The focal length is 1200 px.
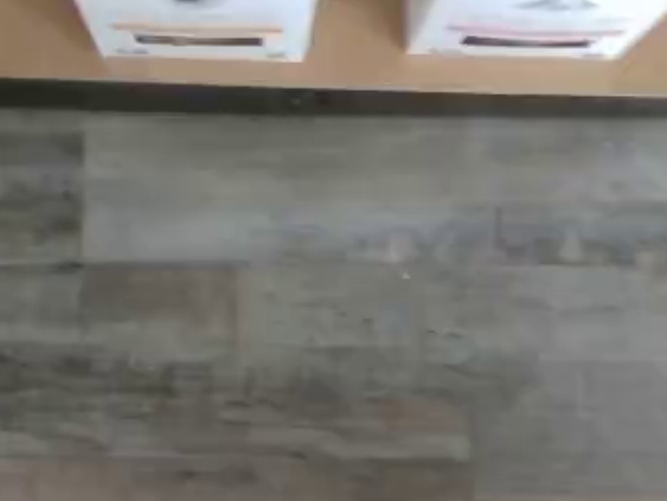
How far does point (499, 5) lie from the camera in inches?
24.19

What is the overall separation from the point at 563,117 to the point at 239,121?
207 millimetres

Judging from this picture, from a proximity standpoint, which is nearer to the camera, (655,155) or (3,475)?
(3,475)

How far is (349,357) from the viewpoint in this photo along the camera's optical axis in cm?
76.5

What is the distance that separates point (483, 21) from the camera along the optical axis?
0.644 m

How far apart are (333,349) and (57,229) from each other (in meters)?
0.193

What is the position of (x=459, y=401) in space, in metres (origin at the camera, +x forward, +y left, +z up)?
(0.765, -0.079, -0.095)

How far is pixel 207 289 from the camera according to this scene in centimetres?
76.5

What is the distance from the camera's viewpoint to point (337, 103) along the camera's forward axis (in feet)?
2.572

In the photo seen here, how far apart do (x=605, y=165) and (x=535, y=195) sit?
48 millimetres

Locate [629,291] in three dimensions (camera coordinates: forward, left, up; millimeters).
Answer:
(781, -186, -27)

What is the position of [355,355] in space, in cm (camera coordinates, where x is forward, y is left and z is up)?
(76.5, -1.4, -6.7)

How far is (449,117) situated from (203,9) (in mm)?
229

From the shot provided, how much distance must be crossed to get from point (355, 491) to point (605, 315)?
19.3 cm

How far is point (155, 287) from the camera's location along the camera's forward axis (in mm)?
763

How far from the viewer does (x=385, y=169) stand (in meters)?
0.783

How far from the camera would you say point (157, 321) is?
0.760 m

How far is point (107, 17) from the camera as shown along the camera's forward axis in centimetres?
62.8

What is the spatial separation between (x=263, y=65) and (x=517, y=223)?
0.196 metres
